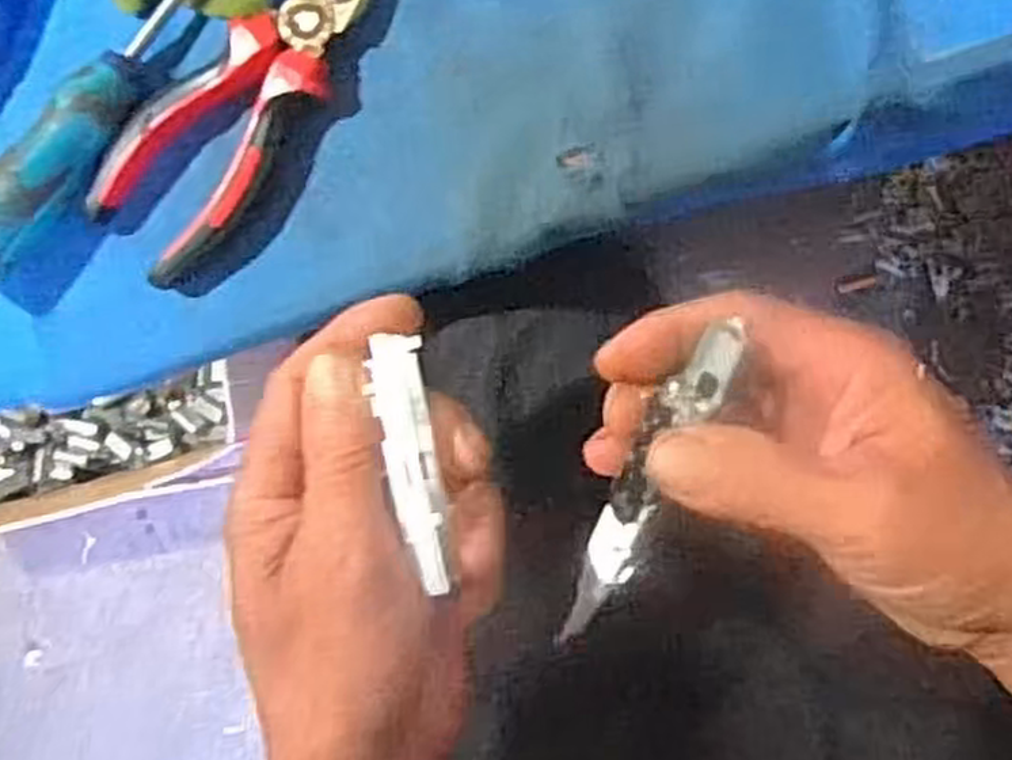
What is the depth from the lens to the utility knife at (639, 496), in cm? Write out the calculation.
Edges: (732, 320), (558, 641)
Actual size parallel to the image plane ~ 11.8 cm
Size in pixels = sqrt((732 - 558)**2 + (641 - 320)**2) = 365 px
Focal length ~ 1000 px
Depth = focal length * actual size / size in pixels = 1000 * 11.8 / 365 = 32.3 cm
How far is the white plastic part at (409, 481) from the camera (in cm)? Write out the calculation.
Edges: (388, 333), (431, 597)
Actual size parallel to the image plane ~ 8.3 cm
Size in pixels = sqrt((431 - 388)**2 + (597 - 333)**2) = 267 px
Depth = focal length * actual size / size in pixels = 1000 * 8.3 / 267 = 31.1 cm
